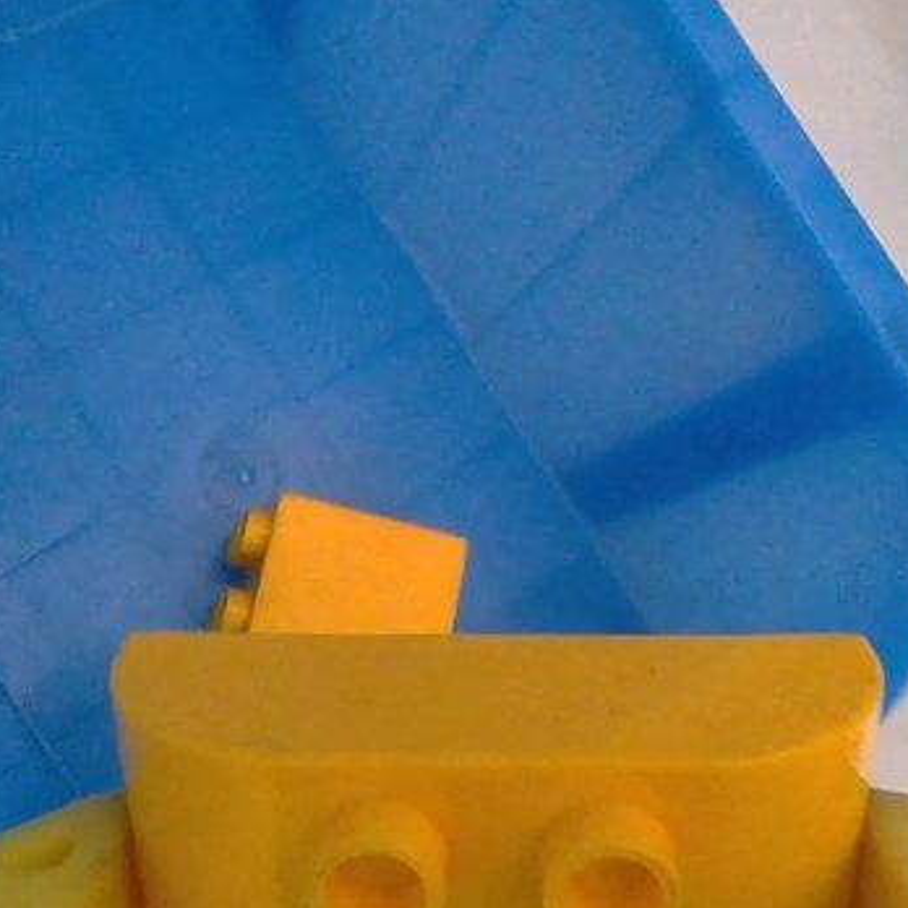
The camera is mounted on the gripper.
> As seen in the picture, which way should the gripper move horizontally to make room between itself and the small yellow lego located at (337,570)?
right
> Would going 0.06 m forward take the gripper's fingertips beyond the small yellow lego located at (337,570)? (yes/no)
No.
